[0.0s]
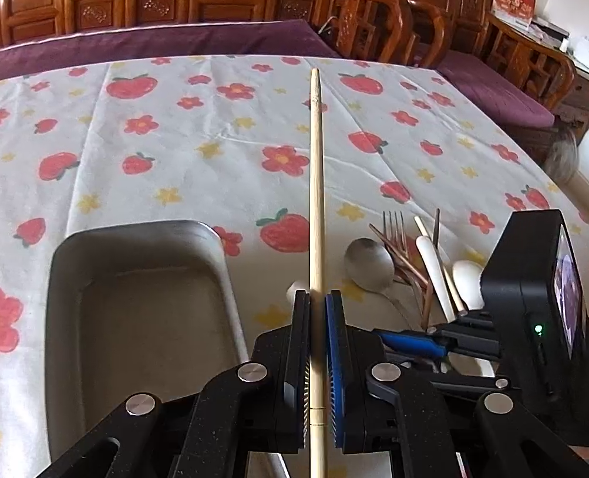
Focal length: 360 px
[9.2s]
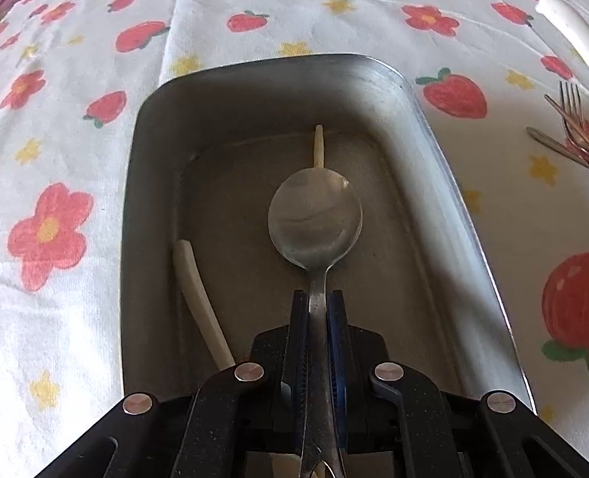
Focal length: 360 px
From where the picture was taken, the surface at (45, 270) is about 17.0 centimetres away.
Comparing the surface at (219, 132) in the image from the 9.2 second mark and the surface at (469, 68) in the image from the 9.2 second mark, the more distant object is the surface at (469, 68) in the image from the 9.2 second mark.
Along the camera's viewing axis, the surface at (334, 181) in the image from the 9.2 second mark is 15.9 centimetres out.
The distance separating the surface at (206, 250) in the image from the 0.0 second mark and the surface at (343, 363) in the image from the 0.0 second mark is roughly 19.1 centimetres.
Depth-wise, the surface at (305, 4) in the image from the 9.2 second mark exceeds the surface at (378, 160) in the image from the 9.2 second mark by 8.4 centimetres.
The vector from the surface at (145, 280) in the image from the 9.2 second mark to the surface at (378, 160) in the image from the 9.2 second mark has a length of 13.4 centimetres.
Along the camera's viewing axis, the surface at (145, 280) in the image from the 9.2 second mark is 12.8 centimetres out.
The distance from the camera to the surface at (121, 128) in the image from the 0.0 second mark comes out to 39.5 centimetres.
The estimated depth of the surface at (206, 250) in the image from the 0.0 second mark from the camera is 26.0 centimetres.
